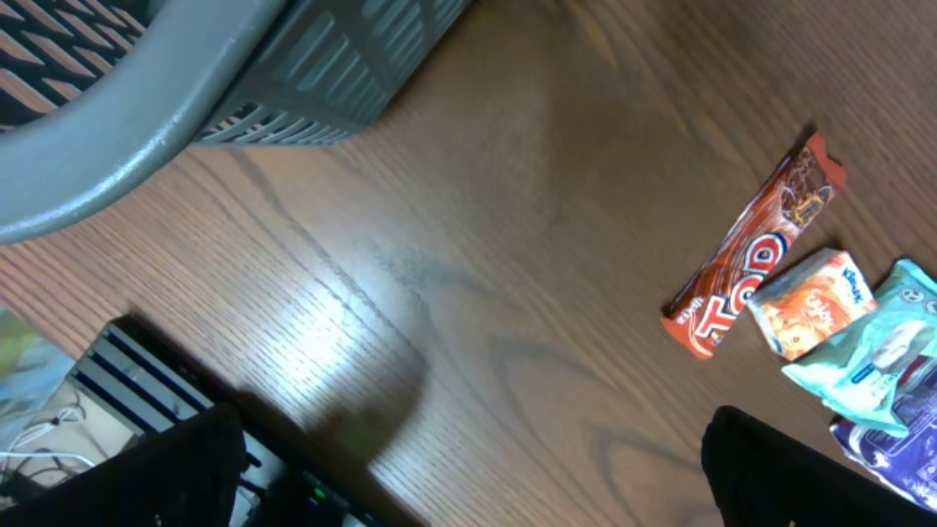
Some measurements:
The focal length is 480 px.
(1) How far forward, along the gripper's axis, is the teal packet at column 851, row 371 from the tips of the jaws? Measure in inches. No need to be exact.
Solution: 8 inches
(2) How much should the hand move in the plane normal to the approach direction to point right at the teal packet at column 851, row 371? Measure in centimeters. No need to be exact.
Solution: 27 centimeters to the right, then 15 centimeters down
